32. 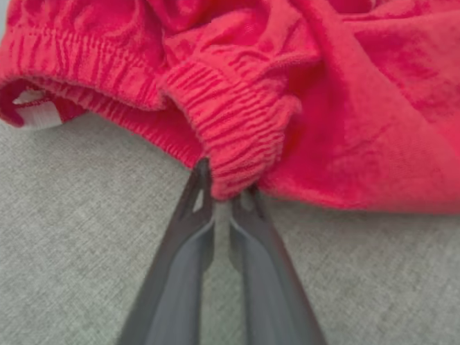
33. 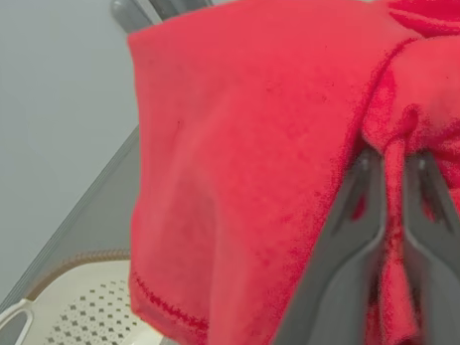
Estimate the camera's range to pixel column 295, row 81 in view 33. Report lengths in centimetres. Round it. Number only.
11
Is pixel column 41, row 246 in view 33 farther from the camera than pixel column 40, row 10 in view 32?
Yes
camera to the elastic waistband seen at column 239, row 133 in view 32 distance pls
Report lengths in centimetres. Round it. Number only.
9
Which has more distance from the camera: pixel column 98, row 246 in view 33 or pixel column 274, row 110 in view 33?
pixel column 98, row 246 in view 33
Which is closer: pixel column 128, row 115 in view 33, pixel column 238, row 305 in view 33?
pixel column 238, row 305 in view 33
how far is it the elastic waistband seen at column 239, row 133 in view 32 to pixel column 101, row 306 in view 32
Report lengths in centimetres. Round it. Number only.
7
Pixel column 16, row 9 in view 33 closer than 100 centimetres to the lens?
Yes
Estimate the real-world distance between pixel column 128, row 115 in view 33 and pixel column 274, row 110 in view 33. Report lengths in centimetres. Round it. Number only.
78
